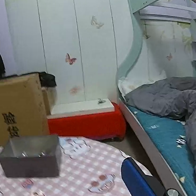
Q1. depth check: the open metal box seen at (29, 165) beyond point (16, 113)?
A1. No.

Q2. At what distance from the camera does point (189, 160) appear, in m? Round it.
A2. 0.74

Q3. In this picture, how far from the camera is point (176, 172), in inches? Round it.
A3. 27

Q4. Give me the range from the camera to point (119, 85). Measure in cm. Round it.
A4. 182

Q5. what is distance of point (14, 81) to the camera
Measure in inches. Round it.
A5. 43

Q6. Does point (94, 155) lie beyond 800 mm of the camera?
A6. No.

